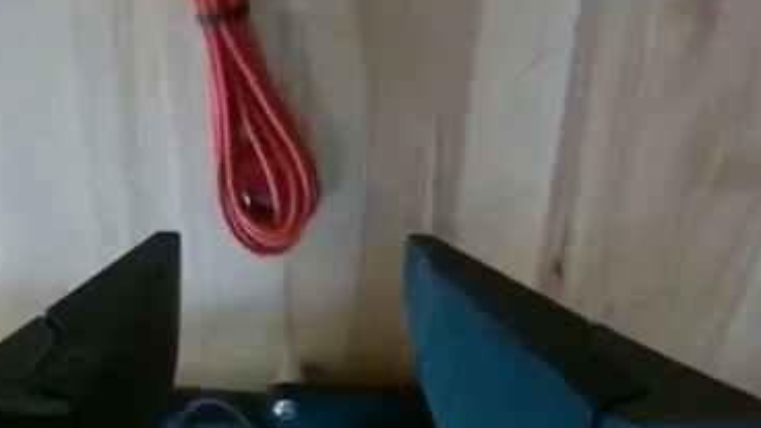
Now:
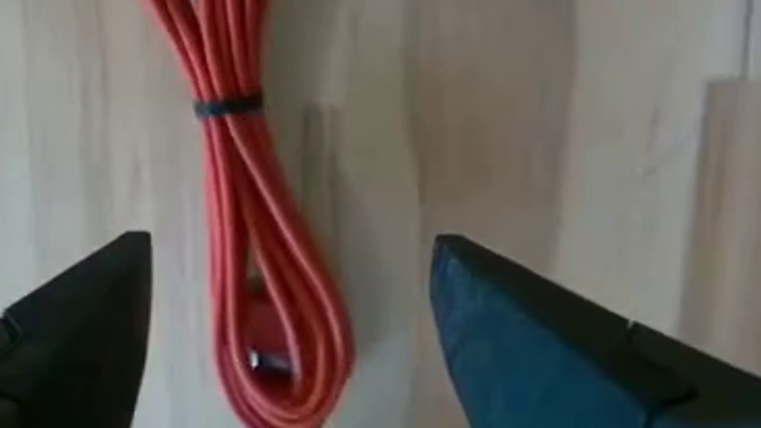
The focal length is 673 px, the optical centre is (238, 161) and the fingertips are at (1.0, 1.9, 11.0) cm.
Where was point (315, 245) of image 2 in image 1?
[290, 117]
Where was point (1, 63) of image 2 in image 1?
out of view
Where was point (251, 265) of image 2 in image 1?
[242, 131]
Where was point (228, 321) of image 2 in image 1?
[226, 173]
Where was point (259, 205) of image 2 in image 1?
[247, 91]
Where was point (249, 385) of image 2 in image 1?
[241, 215]
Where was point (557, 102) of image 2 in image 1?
[470, 8]
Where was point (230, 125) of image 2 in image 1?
[224, 31]
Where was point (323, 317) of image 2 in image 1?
[295, 169]
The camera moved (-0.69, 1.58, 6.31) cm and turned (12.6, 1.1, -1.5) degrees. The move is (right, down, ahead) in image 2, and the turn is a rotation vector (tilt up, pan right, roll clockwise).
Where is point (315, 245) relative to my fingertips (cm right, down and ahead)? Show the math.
In image 1: (290, 117)
Lens distortion: small
With the camera's turn undone = (290, 117) rotated by (-12.6, -1.1, 1.5) degrees = (277, 267)
Shift in x = 277 - 315 = -38 px
Pixels from centre = 277 - 238 = 39 px
Depth = (focal length * move right - pixels from centre * move ahead) / shift = (673 * (-0.69) - 39 * 6.31) / (-38) = (-464.37 - 246.09) / (-38) = -710.46 / (-38) = 18.7 cm
Right of the camera = (x - centre x) * depth / focal length = (315 - 238) * 18.7 / 673 = 2.1 cm
Down from the camera = (y - centre y) * depth / focal length = (245 - 161) * 18.7 / 673 = 2.3 cm
Offset = (right, down, depth) - fingertips = (2.1, 2.3, 18.7) - (1.0, 1.9, 11.0) = (1.1, 0.4, 7.7) cm
Would closing now pinch that exact spot? no
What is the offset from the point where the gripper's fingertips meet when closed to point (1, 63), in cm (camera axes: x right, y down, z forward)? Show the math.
In image 1: out of view, so can't triangulate
Depth by eye ≈ 18.7 cm
Right of the camera = (x - centre x) * depth / focal length = (1 - 238) * 18.7 / 673 = -6.6 cm
Down from the camera = (y - centre y) * depth / focal length = (63 - 161) * 18.7 / 673 = -2.7 cm
Offset = (right, down, depth) - fingertips = (-6.6, -2.7, 18.7) - (1.0, 1.9, 11.0) = (-7.6, -4.6, 7.7) cm
Would closing now pinch that exact spot? no
